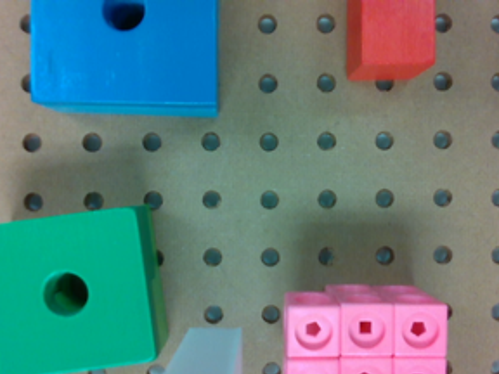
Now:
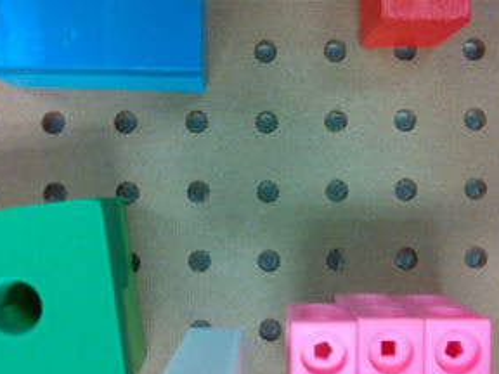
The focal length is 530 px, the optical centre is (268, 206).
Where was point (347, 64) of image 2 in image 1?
[336, 94]
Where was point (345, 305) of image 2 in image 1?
[332, 293]
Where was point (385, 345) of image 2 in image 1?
[363, 325]
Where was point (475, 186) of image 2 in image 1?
[443, 195]
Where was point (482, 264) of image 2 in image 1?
[448, 260]
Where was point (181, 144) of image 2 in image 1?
[197, 160]
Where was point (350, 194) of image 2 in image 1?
[338, 202]
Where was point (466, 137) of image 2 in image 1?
[436, 155]
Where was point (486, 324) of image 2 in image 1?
[443, 308]
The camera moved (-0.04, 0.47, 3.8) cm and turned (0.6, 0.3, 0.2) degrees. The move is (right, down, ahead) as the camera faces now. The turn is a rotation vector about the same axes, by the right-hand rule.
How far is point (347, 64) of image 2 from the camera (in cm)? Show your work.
Same point in image 1: (336, 94)
Lens distortion: small
Without the rotation = (336, 94) rotated by (-0.6, -0.3, -0.2) degrees = (333, 100)
Parallax in y = 100 - 64 = 36 px
Pixels from centre = 100 - 206 = -106 px
Depth = (focal length · move down - pixels from centre · move ahead) / parallax = (530 · 0.47 - (-106) · 3.8) / 36 = (249.1 - (-402.8)) / 36 = 651.9 / 36 = 18.1 cm
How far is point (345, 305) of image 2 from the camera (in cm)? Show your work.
Same point in image 1: (332, 293)
Lens distortion: small
Without the rotation = (332, 293) rotated by (-0.6, -0.3, -0.2) degrees = (330, 298)
Parallax in x = 330 - 345 = -15 px
Pixels from centre = 330 - 268 = 62 px
Depth = (focal length · move right - pixels from centre · move ahead) / parallax = (530 · (-0.04) - 62 · 3.8) / (-15) = (-21.2 - 235.6) / (-15) = -256.8 / (-15) = 17.1 cm
